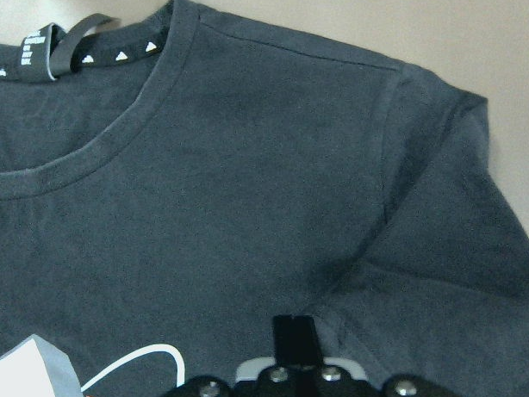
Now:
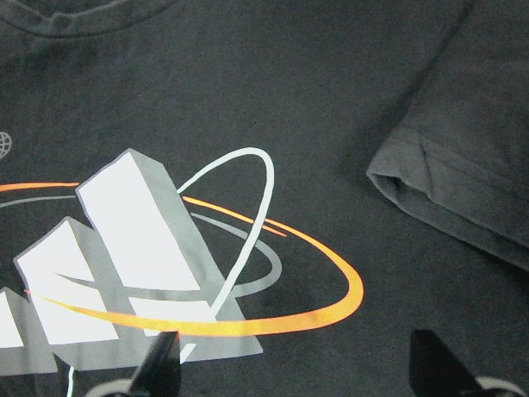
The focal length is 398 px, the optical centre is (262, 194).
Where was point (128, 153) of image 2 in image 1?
[32, 340]
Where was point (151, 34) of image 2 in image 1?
[67, 203]
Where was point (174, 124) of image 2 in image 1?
[84, 309]
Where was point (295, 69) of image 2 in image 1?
[214, 257]
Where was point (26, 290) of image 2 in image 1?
out of view
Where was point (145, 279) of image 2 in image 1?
out of view
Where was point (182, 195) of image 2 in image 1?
[85, 395]
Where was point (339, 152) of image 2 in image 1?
[252, 357]
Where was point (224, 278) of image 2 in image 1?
out of view
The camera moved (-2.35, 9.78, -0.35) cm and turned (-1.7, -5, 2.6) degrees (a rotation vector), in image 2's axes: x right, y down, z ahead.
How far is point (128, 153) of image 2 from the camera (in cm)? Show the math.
Same point in image 1: (32, 340)
Lens distortion: small
Corrected for the turn = (32, 340) rotated by (1.7, 5, -2.6) degrees = (84, 330)
Shift in y = 330 - 153 = 177 px
Pixels from centre = 330 - 194 = 136 px
Depth = (focal length * move down - pixels from centre * move ahead) / shift = (398 * 9.78 - 136 * (-0.35)) / 177 = (3892.44 - (-47.6)) / 177 = 3940.04 / 177 = 22.3 cm
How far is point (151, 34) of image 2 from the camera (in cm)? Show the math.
Same point in image 1: (67, 203)
Lens distortion: small
Corrected for the turn = (67, 203) rotated by (1.7, 5, -2.6) degrees = (109, 199)
Shift in y = 199 - 34 = 165 px
Pixels from centre = 199 - 194 = 5 px
Depth = (focal length * move down - pixels from centre * move ahead) / shift = (398 * 9.78 - 5 * (-0.35)) / 165 = (3892.44 - (-1.75)) / 165 = 3894.19 / 165 = 23.6 cm
